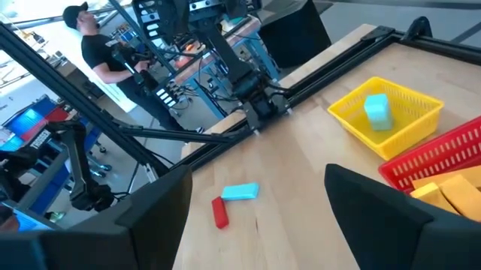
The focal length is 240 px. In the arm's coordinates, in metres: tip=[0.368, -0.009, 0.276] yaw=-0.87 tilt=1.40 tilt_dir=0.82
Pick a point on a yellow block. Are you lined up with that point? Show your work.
Yellow block: at (461, 194)
Where the gripper would land if lowered vertically: below the picture
Gap right in the picture ≈ 0.126 m
Gap up in the picture ≈ 0.115 m
Picture right, in the arm's axes = (cos(yaw), sin(yaw)) = (cos(-0.87), sin(-0.87)) = (0.645, -0.764)
Picture up, in the arm's axes = (-sin(yaw), cos(yaw)) = (0.764, 0.645)
Move = gap right × picture right + gap up × picture up = 0.126 × (0.645, -0.764) + 0.115 × (0.764, 0.645) = (0.169, -0.022) m
New position = tip + move = (0.368, -0.009) + (0.169, -0.022) = (0.537, -0.031) m
Distance to move = √(0.169² + (-0.022)²) = 0.170 m
Lined up (within 0.02 m)? 0.170 ≥ 0.02, so no
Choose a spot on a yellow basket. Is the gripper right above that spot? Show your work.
Yellow basket: at (415, 107)
Where the gripper would land if lowered vertically: below the picture
Gap right in the picture ≈ 0.170 m
Gap up in the picture ≈ 0.276 m
Picture right, in the arm's axes = (cos(yaw), sin(yaw)) = (cos(-0.87), sin(-0.87)) = (0.645, -0.764)
Picture up, in the arm's axes = (-sin(yaw), cos(yaw)) = (0.764, 0.645)
Move = gap right × picture right + gap up × picture up = 0.170 × (0.645, -0.764) + 0.276 × (0.764, 0.645) = (0.321, 0.048) m
New position = tip + move = (0.368, -0.009) + (0.321, 0.048) = (0.689, 0.039) m
Distance to move = √(0.321² + 0.048²) = 0.325 m
Lined up (within 0.02 m)? 0.325 ≥ 0.02, so no
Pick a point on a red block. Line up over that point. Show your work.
Red block: at (221, 217)
Where the gripper would land if lowered vertically: below the picture
Gap right in the picture ≈ -0.241 m
Gap up in the picture ≈ 0.253 m
Picture right, in the arm's axes = (cos(yaw), sin(yaw)) = (cos(-0.87), sin(-0.87)) = (0.645, -0.764)
Picture up, in the arm's axes = (-sin(yaw), cos(yaw)) = (0.764, 0.645)
Move = gap right × picture right + gap up × picture up = -0.241 × (0.645, -0.764) + 0.253 × (0.764, 0.645) = (0.038, 0.347) m
New position = tip + move = (0.368, -0.009) + (0.038, 0.347) = (0.406, 0.338) m
Distance to move = √(0.038² + 0.347²) = 0.349 m
Lined up already (within 0.02 m)? 0.349 ≥ 0.02, so no
